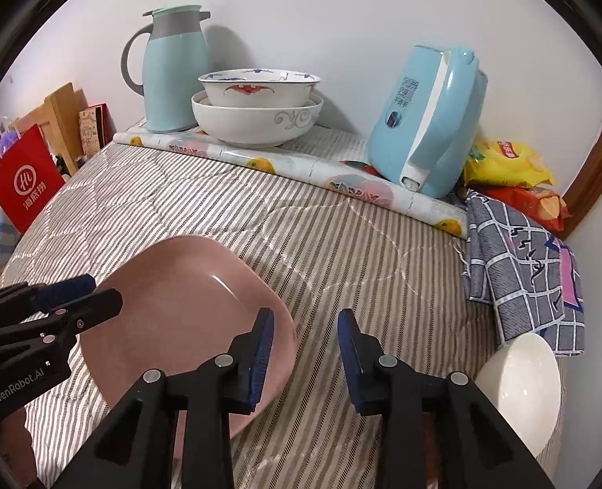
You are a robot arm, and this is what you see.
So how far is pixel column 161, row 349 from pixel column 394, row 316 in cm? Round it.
19 cm.
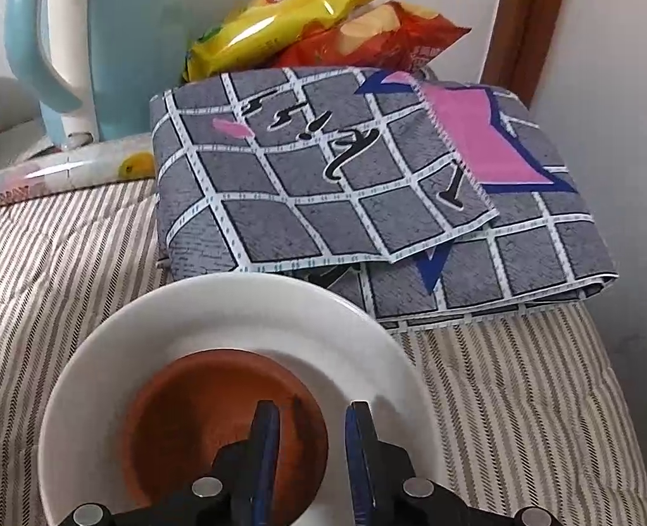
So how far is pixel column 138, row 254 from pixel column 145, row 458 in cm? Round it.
14 cm.
